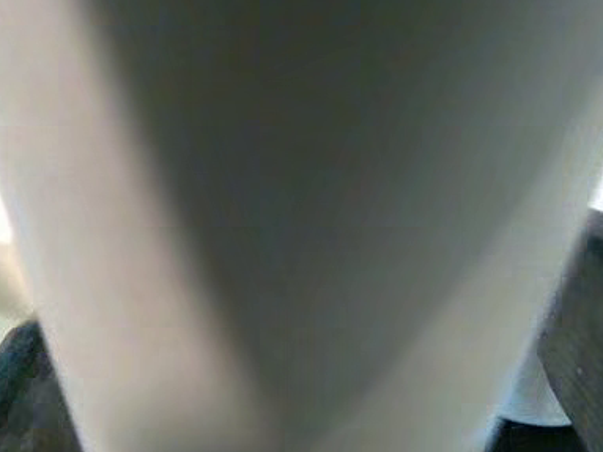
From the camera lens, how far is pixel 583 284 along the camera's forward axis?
2.92 inches

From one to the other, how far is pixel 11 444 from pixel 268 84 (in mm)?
40

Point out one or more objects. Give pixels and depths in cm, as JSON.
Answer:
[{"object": "leg", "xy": [307, 140], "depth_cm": 5.7}]

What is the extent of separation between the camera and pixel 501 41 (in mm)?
55

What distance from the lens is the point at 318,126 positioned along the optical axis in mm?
57

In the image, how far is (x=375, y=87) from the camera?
55 mm

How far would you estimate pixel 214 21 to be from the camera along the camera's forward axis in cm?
5.0

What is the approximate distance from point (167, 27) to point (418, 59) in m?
0.02

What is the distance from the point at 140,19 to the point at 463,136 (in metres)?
0.03

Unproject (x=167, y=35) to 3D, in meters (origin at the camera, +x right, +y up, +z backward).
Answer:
(-0.011, 0.016, -0.052)

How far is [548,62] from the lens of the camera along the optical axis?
0.06m

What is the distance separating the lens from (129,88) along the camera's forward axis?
2.19 inches

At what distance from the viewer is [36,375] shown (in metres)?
0.06

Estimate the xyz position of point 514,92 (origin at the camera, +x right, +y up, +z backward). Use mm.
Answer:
(19, 12, -59)
